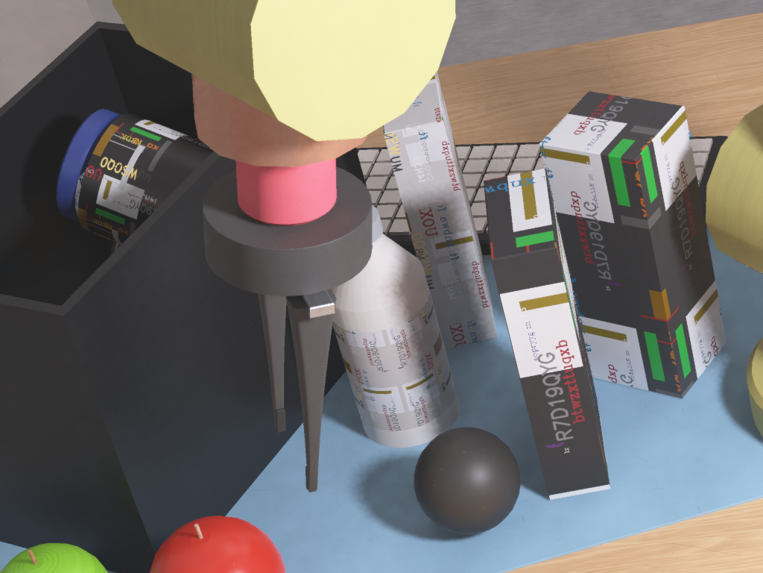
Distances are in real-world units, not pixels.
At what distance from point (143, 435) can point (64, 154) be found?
27.8 cm

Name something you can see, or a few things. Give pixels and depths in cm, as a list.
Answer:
- bottle (394, 348): 148.7 cm
- ball (466, 480): 140.8 cm

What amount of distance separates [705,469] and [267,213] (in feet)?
1.559

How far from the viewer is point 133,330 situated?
1.410 m

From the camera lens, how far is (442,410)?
1530mm

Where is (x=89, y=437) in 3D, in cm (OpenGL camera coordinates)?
(-18.0, -9.3, -141.8)

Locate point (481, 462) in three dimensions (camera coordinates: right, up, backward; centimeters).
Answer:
(6.1, -10.7, -141.2)

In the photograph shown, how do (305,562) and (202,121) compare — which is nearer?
(202,121)

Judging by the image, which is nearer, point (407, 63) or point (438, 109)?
point (407, 63)

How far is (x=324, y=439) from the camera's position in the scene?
5.122 feet

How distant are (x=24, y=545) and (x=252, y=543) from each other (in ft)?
0.728

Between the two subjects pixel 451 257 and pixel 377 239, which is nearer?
pixel 377 239

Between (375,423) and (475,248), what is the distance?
13.9 centimetres

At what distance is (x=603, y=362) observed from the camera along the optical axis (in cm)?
153.3

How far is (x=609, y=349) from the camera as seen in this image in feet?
4.992

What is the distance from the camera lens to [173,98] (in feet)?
5.389

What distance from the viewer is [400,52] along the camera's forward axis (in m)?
1.015

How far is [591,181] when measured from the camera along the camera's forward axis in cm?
143.6
